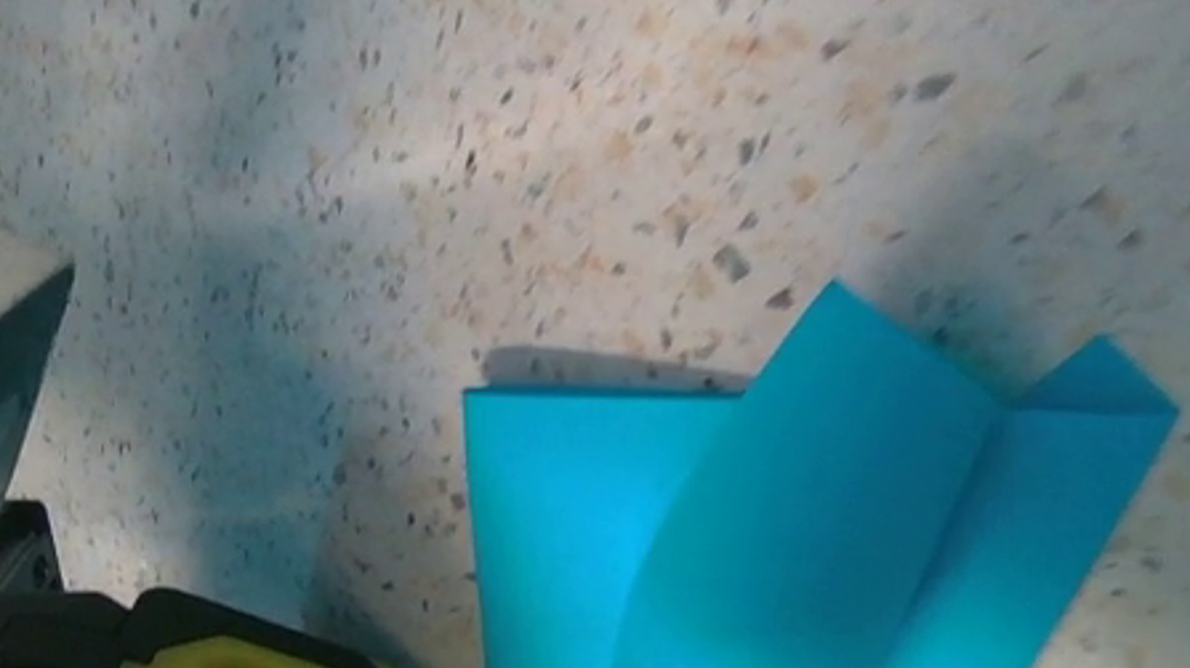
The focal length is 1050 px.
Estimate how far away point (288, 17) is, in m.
0.171
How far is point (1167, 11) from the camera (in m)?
0.089
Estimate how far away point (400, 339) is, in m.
0.164
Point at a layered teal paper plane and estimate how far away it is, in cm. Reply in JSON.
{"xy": [776, 602], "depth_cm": 11.5}
